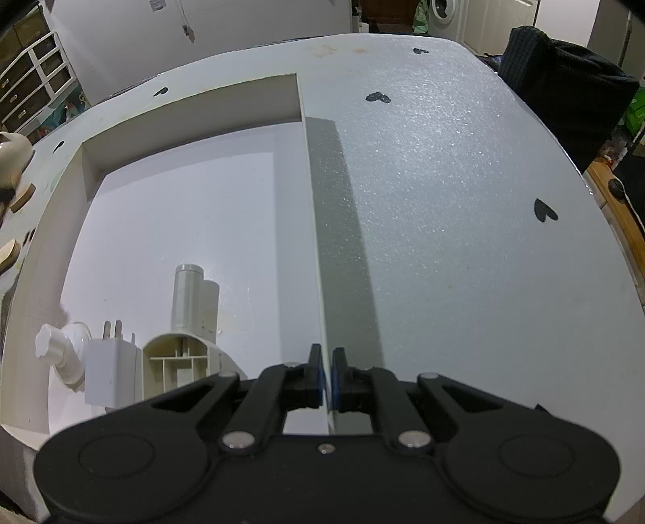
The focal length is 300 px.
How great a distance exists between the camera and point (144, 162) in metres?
0.27

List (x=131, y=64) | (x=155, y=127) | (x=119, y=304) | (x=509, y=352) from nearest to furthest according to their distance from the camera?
(x=509, y=352)
(x=119, y=304)
(x=155, y=127)
(x=131, y=64)

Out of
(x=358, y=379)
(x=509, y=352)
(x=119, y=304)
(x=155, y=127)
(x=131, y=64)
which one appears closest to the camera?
(x=358, y=379)

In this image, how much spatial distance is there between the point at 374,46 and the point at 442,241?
37.5 cm

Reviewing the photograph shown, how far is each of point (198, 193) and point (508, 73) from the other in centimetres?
44.8

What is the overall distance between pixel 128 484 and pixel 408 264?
18.5 centimetres

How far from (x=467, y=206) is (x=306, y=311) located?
14.5 centimetres

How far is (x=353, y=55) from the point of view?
34.4cm

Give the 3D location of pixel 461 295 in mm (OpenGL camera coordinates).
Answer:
(85, -10, -179)

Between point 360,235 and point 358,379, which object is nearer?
point 358,379

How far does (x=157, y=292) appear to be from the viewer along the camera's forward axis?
0.19 meters

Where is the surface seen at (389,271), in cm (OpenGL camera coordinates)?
(3.9, 0.6, -19.0)

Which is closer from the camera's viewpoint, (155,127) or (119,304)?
(119,304)

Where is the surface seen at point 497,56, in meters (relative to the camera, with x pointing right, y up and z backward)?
(0.906, 1.201, -1.083)

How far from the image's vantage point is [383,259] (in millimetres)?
194

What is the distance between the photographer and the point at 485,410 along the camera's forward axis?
6.3 cm

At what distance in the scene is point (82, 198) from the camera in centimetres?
24.5

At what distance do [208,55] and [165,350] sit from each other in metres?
1.14

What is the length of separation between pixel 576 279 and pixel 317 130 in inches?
10.31

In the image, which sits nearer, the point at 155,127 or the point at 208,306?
the point at 208,306

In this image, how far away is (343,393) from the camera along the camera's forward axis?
3.46 inches

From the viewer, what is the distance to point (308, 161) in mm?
241

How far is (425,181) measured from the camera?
0.731 ft
